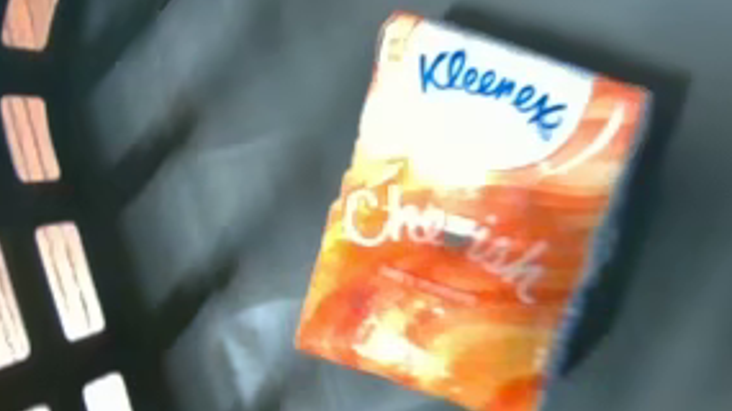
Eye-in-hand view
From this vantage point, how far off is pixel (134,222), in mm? 207 millimetres
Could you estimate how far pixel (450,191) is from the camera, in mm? 164 millimetres
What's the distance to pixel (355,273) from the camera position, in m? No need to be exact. 0.17 metres
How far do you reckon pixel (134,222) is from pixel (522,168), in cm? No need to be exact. 10 centimetres
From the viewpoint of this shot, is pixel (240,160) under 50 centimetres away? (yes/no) yes
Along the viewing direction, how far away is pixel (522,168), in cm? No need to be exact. 16 centimetres
